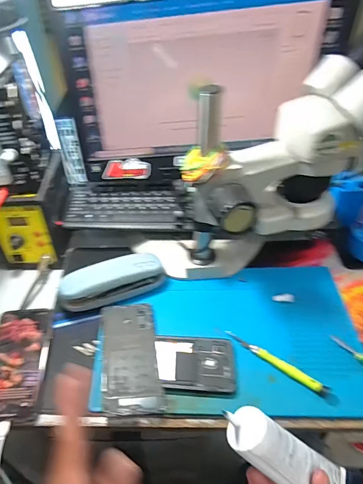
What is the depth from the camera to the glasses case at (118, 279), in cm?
54.0
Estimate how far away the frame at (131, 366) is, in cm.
47.0
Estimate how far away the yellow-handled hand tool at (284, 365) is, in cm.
44.6
